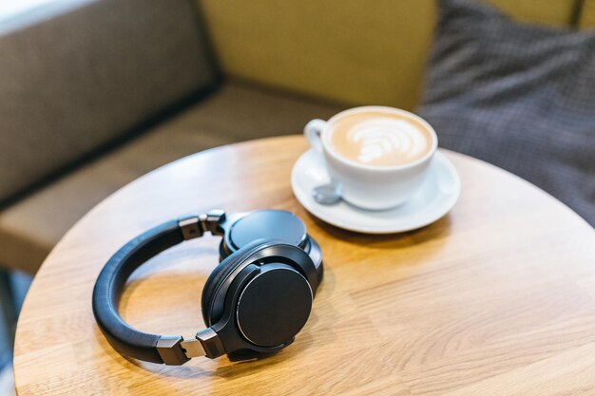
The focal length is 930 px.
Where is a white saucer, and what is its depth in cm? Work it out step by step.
Location: (378, 220)
Opposite edges: (295, 194), (454, 201)
Apparent size = sqrt((454 - 295)^2 + (201 - 194)^2) = 159 px
True size ≈ 15.2 cm
Distance from the camera = focal length * true size / apparent size = 930 * 15.2 / 159 = 88.9 cm
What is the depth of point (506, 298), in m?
0.792
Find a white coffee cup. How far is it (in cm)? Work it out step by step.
Location: (370, 176)
Opposite edges: (304, 134), (422, 184)
Apparent size = sqrt((422 - 304)^2 + (184 - 134)^2) = 128 px
True size ≈ 11.7 cm
Distance from the camera = focal length * true size / apparent size = 930 * 11.7 / 128 = 85.0 cm
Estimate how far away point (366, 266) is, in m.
0.830
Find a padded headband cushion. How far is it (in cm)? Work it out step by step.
Location: (116, 287)
Opposite edges: (116, 349), (152, 228)
Apparent size = sqrt((152 - 116)^2 + (349 - 228)^2) = 126 px
True size ≈ 10.6 cm
Distance from the camera = focal length * true size / apparent size = 930 * 10.6 / 126 = 78.2 cm
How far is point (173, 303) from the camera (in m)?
0.794
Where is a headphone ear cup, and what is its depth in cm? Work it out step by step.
Location: (221, 277)
Opposite edges: (202, 319), (259, 239)
Apparent size = sqrt((259 - 202)^2 + (319 - 239)^2) = 98 px
True size ≈ 7.5 cm
Distance from the camera = focal length * true size / apparent size = 930 * 7.5 / 98 = 71.2 cm
